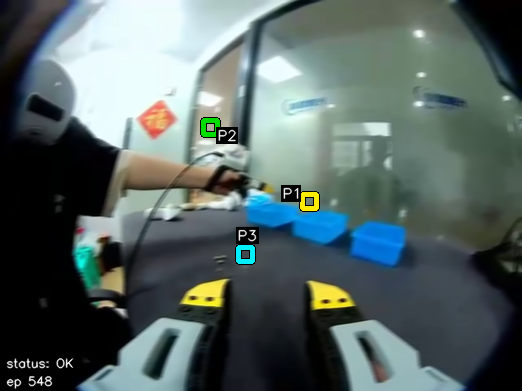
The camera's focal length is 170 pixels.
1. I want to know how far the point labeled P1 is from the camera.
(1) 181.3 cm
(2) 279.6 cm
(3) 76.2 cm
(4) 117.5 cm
(3)
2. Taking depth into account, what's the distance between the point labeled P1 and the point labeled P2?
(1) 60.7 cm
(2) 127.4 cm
(2)
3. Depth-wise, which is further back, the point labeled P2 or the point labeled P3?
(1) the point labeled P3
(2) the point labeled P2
(2)
